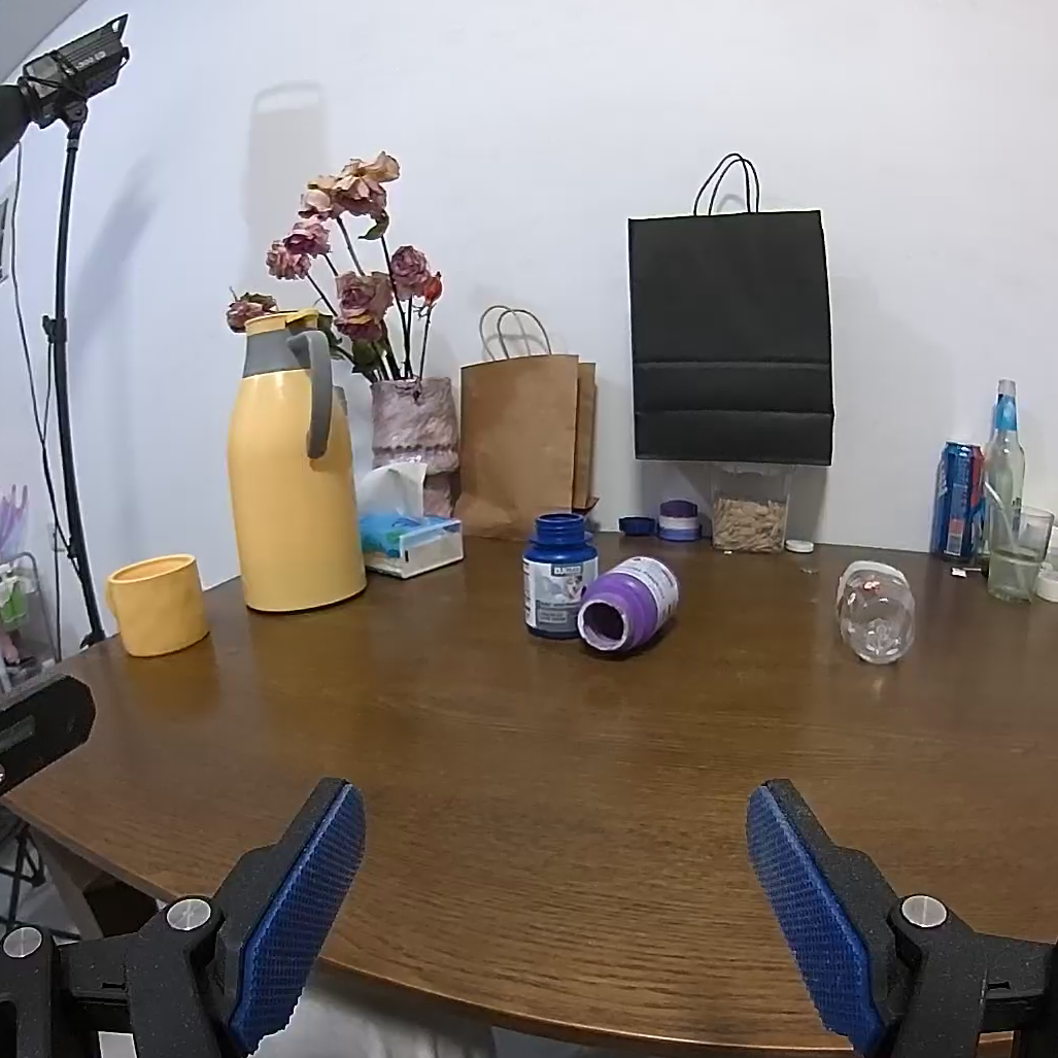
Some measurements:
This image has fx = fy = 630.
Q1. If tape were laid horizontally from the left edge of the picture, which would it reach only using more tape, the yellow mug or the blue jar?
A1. the blue jar

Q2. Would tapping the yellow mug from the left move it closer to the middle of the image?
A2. yes

